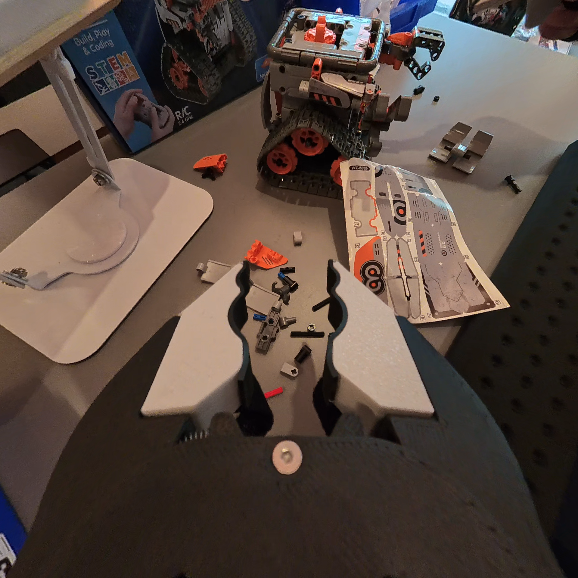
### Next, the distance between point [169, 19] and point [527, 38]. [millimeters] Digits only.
1899

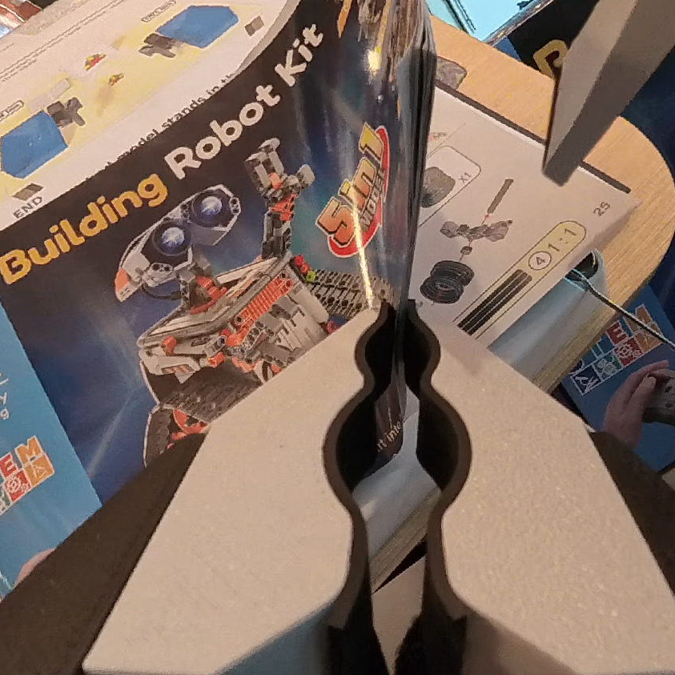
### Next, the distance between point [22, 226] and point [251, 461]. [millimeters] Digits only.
143

